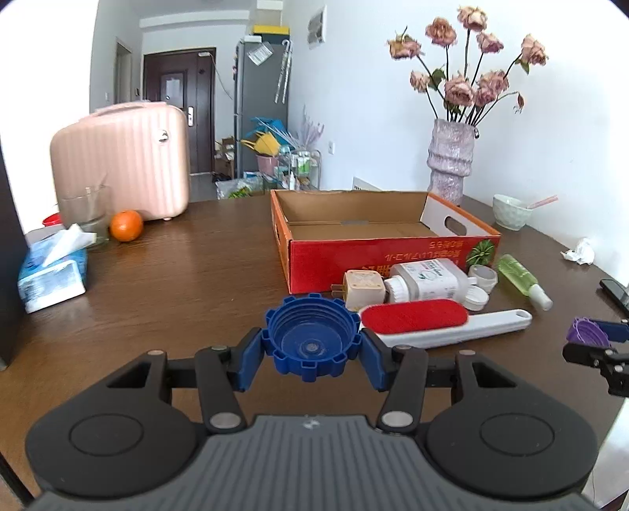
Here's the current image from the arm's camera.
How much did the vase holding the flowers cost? Can't tell from the photo
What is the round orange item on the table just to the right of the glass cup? An orange fruit
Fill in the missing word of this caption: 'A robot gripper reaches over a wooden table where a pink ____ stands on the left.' Suitcase
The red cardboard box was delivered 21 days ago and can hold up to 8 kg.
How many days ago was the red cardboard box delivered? 21 days ago
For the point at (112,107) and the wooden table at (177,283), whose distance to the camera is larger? The point at (112,107)
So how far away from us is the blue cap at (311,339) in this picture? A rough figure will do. 151 mm
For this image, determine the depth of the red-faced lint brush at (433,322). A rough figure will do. 272 mm
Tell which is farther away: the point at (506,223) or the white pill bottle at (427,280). The point at (506,223)
